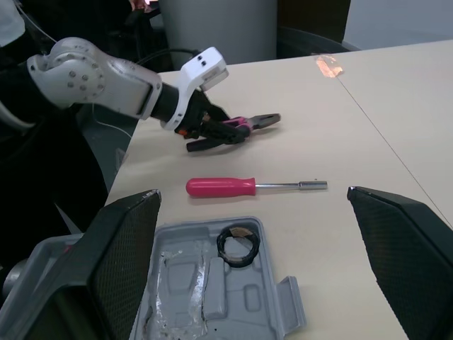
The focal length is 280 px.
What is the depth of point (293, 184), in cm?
36.0
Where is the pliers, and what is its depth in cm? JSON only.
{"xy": [244, 125], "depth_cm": 43.4}
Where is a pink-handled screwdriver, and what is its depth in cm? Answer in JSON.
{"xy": [217, 187], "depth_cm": 35.4}
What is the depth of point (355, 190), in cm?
9.7
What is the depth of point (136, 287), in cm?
7.7
